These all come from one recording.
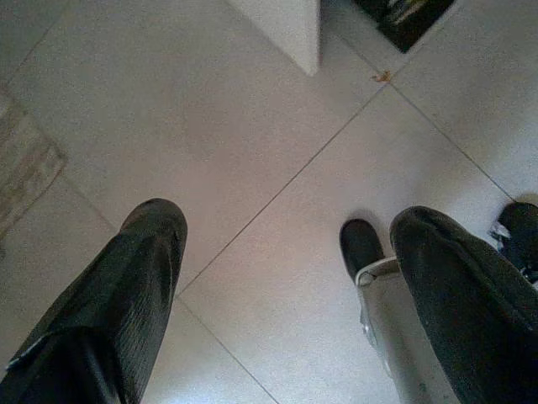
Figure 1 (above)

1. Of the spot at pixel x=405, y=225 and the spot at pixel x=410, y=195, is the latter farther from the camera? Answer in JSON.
{"value": true}
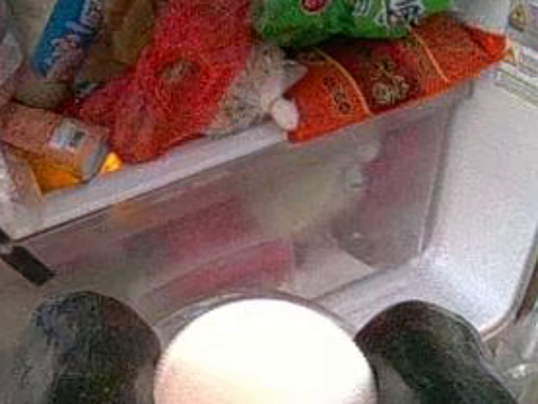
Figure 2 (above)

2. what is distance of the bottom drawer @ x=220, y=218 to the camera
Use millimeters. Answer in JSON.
{"value_mm": 646}
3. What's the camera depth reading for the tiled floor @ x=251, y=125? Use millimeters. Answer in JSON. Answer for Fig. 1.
{"value_mm": 612}
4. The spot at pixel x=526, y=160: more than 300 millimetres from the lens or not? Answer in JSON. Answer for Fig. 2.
{"value": true}
